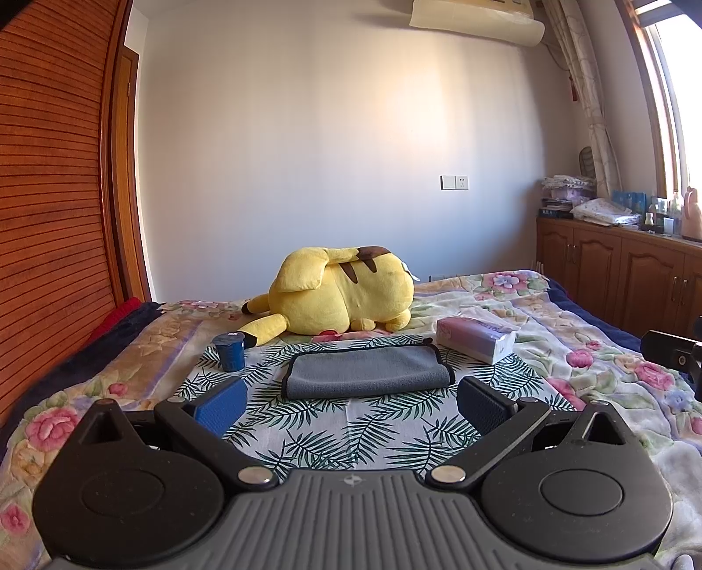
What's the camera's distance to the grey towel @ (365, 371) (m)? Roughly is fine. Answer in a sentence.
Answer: The camera is separated from the grey towel @ (365, 371) by 0.59 meters.
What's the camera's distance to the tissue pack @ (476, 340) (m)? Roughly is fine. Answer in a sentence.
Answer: The camera is separated from the tissue pack @ (476, 340) by 0.61 meters.
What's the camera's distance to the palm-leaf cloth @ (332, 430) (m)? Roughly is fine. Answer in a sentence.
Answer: The camera is separated from the palm-leaf cloth @ (332, 430) by 0.44 meters.
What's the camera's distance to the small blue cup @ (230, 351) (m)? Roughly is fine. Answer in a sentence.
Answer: The camera is separated from the small blue cup @ (230, 351) by 0.60 meters.
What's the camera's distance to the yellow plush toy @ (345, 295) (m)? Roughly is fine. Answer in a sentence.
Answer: The camera is separated from the yellow plush toy @ (345, 295) by 0.83 meters.
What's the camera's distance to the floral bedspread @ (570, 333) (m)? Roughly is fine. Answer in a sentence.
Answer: The camera is separated from the floral bedspread @ (570, 333) by 0.72 meters.
